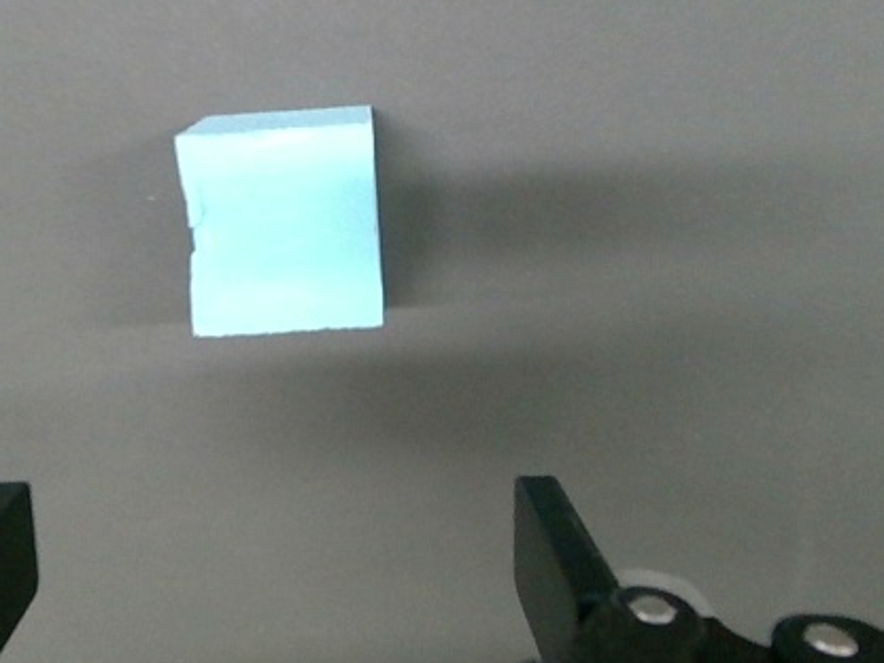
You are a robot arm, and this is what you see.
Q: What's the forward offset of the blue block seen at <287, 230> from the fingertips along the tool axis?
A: 72 mm
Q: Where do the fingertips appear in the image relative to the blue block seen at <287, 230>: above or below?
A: below
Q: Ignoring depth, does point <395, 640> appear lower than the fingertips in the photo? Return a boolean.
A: true
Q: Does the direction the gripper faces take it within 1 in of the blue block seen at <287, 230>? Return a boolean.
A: false
